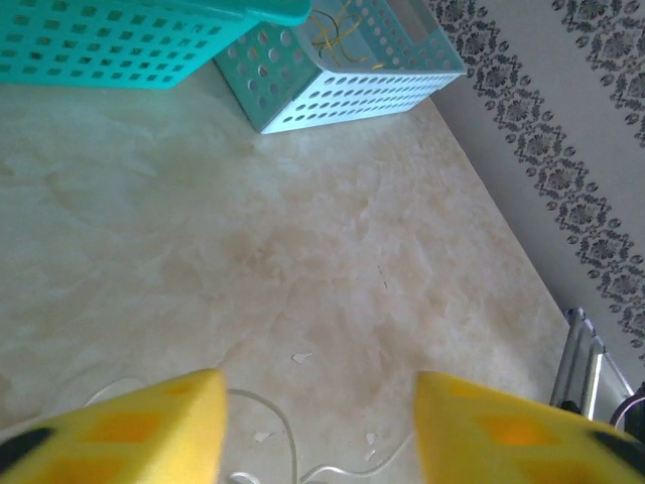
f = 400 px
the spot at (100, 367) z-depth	17.7 centimetres
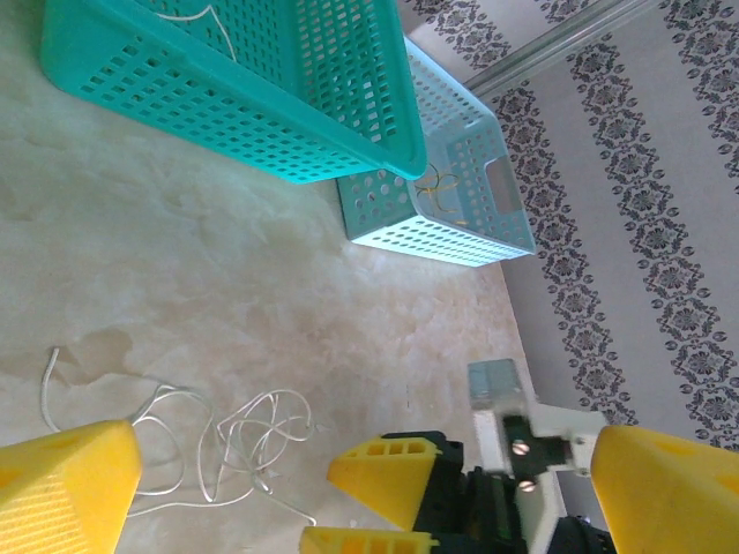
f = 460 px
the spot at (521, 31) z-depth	72.3 centimetres
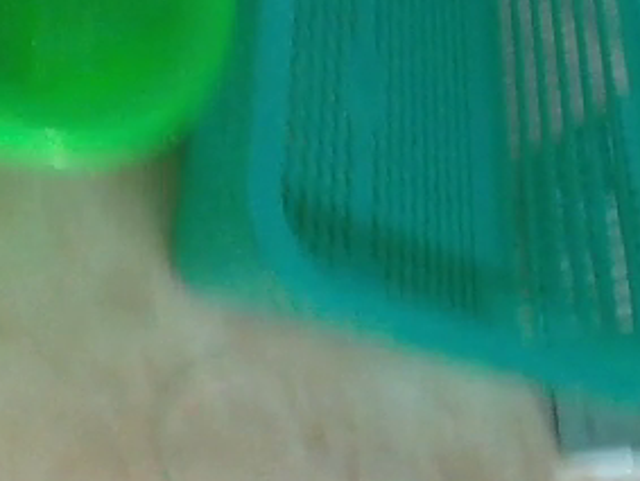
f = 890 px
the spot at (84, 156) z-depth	24.3 centimetres
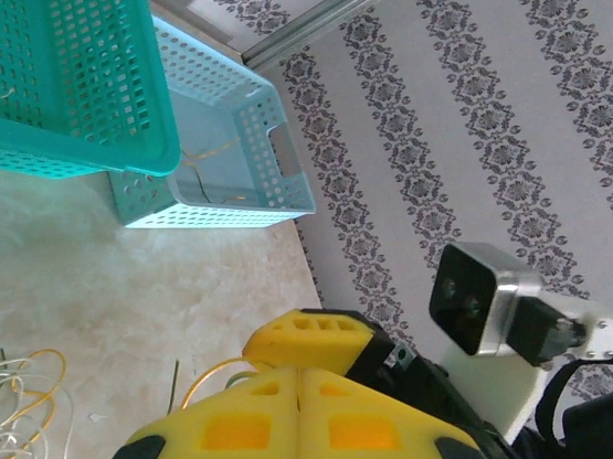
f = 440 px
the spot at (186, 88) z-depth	56.5 centimetres
